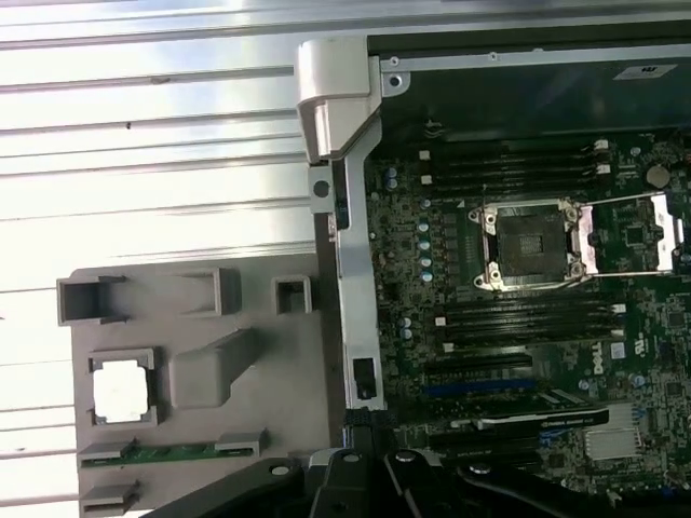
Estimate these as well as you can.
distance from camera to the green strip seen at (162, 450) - 13.8 in
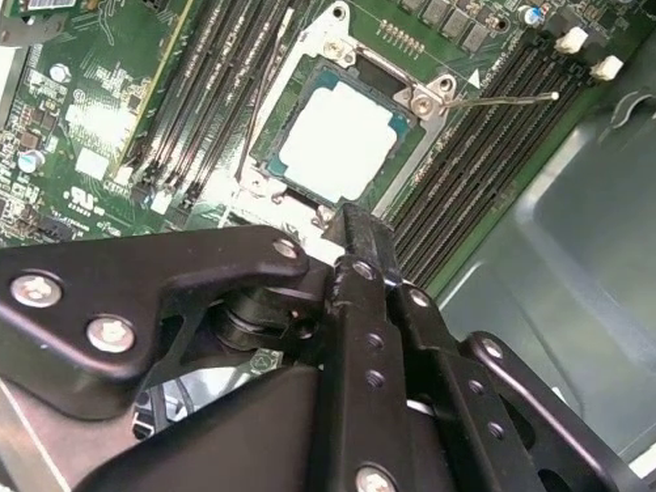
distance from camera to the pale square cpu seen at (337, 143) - 9.4 in
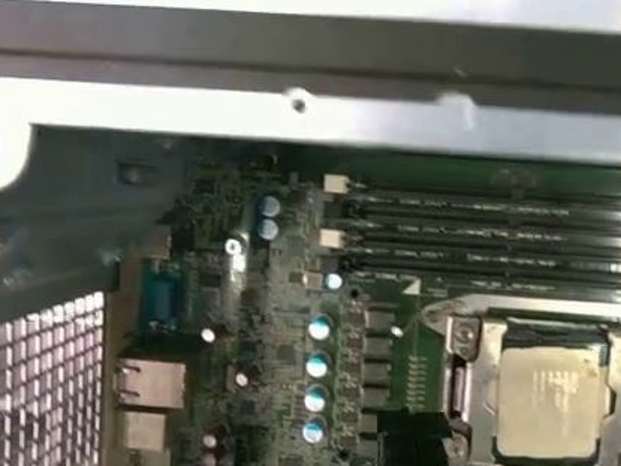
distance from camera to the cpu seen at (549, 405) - 8.9 in
